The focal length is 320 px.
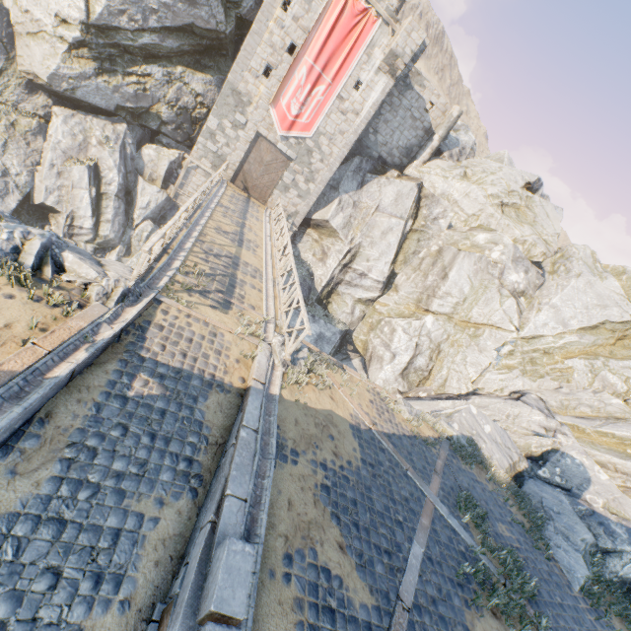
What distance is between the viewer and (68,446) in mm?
4836

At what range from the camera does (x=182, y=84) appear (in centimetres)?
2072

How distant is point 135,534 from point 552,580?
11.1 metres

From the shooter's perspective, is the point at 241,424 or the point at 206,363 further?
the point at 206,363

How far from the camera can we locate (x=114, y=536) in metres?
4.48

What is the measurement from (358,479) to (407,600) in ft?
7.19

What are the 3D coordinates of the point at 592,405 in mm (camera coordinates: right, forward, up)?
(14997, 17109, -4892)

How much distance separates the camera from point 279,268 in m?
14.0

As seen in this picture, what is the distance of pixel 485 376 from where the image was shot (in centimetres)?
1958

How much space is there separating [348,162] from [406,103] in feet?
19.9

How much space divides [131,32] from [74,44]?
125 inches

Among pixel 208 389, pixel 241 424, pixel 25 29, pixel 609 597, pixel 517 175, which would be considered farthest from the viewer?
pixel 517 175

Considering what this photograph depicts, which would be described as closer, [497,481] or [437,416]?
[497,481]

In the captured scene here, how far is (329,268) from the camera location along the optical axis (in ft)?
83.1

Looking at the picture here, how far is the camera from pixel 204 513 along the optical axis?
5.10 meters

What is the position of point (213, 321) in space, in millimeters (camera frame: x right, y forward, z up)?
(-2711, 8383, -170)

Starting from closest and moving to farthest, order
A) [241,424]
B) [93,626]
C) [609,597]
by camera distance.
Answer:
1. [93,626]
2. [241,424]
3. [609,597]

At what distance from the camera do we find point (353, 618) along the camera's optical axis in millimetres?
4797

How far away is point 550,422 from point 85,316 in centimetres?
1950

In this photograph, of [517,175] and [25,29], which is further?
[517,175]

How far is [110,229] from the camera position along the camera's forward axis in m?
20.7

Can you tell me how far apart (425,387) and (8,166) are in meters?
28.8

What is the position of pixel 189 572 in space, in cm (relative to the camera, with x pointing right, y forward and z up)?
(-167, 418, -340)
